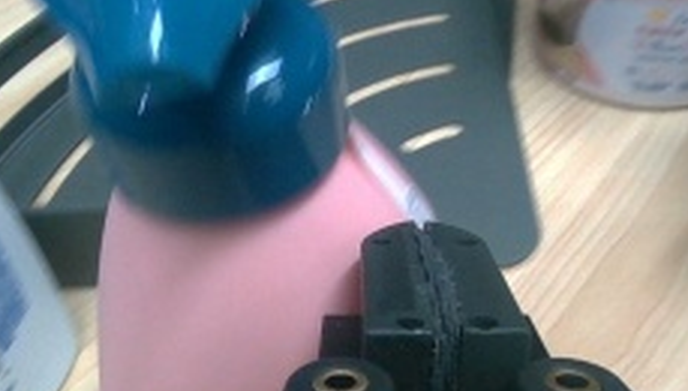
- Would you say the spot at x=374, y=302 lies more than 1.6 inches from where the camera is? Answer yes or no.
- Yes.
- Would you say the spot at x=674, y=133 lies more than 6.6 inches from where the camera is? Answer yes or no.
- Yes.
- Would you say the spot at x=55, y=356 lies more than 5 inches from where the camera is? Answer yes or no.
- Yes.
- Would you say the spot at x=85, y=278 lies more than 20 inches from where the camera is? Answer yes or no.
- No.
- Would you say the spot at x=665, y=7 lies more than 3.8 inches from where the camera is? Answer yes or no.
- Yes.
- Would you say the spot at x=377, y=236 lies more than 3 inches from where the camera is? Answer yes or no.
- Yes.
